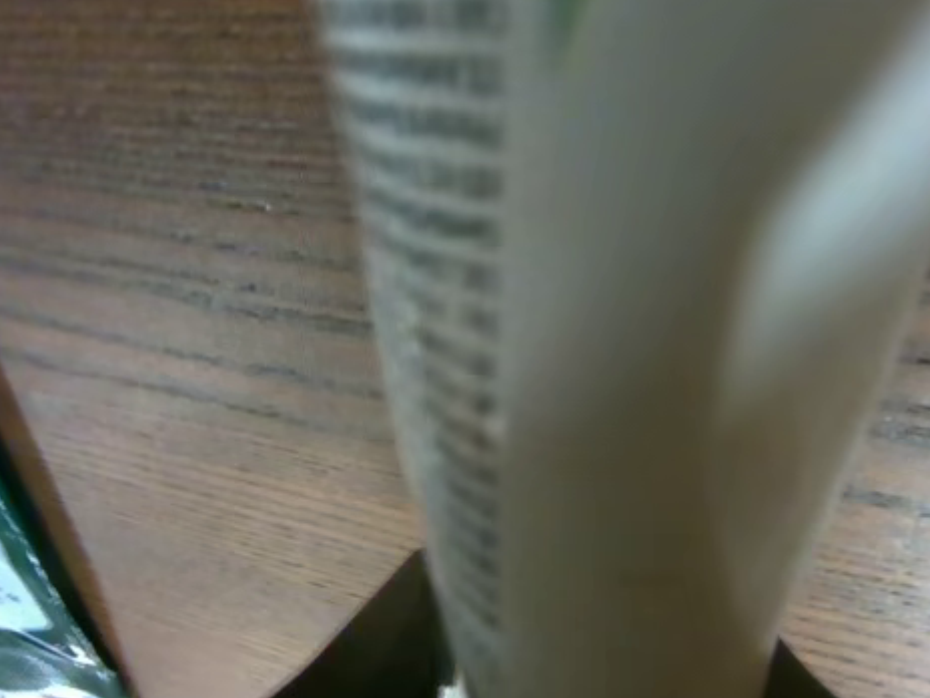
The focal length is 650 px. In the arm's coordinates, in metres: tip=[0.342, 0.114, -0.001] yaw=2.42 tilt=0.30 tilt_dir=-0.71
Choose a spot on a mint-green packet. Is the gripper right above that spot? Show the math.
Mint-green packet: pixel (5, 650)
Spot straight below the gripper: (566, 545)
Error right in the image ≈ -0.155 m
Error up in the image ≈ -0.075 m
Image right, in the arm's axes = (cos(yaw), sin(yaw)) = (cos(2.42), sin(2.42)) = (-0.751, 0.661)
Image up, in the arm's axes = (-sin(yaw), cos(yaw)) = (-0.661, -0.751)
Move = error right · image right + error up · image up = -0.155 · (-0.751, 0.661) + (-0.075) · (-0.661, -0.751) = (0.166, -0.046) m
New position = tip + move = (0.342, 0.114) + (0.166, -0.046) = (0.508, 0.068) m
Length of the move = √(0.166² + (-0.046)²) = 0.172 m
Lined up (within 0.02 m)? 0.172 ≥ 0.02, so no
